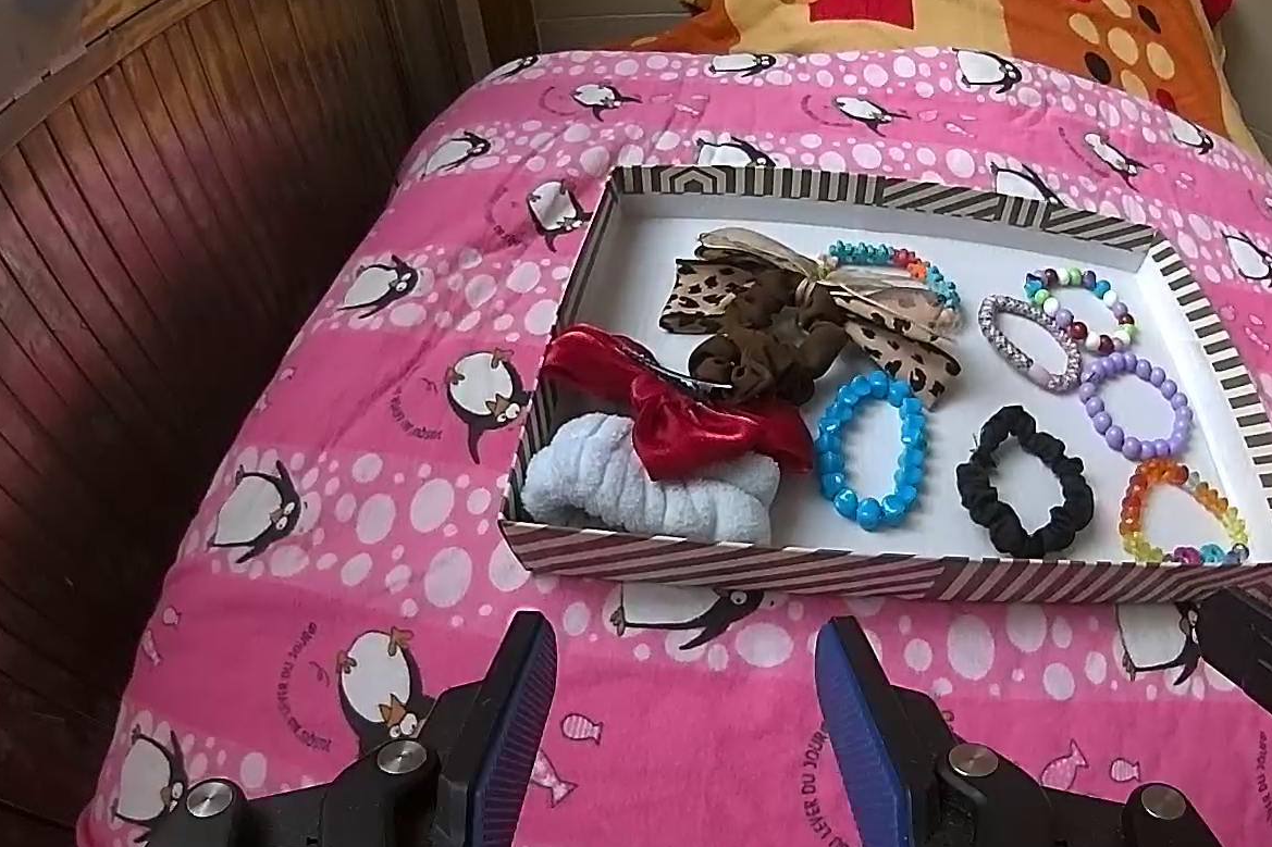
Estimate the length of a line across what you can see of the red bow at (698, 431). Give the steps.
True size ~ 10.1 cm
Edge pixels: (542, 368), (797, 472)
Size in the image = sqrt((797 - 542)**2 + (472 - 368)**2) = 275 px
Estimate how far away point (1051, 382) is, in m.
0.276
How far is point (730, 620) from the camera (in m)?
0.229
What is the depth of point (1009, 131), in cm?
38.7
